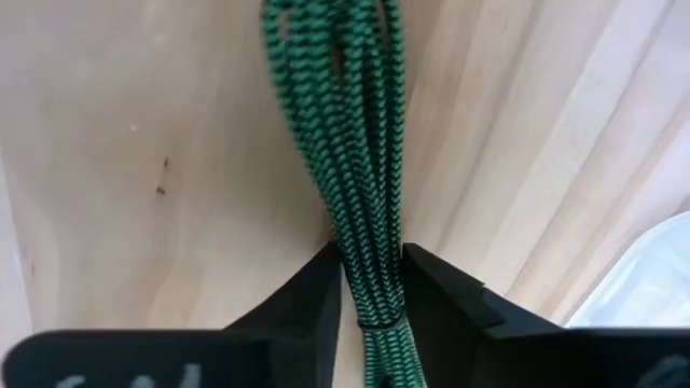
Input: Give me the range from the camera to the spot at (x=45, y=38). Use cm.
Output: 7.1 cm
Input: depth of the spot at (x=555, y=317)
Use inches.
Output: 5.9 in
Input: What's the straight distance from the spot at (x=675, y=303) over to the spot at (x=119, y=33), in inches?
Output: 9.4 in
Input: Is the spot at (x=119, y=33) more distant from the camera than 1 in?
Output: yes
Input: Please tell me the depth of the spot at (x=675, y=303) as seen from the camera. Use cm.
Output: 16.3 cm
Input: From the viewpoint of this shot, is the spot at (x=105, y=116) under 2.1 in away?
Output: no
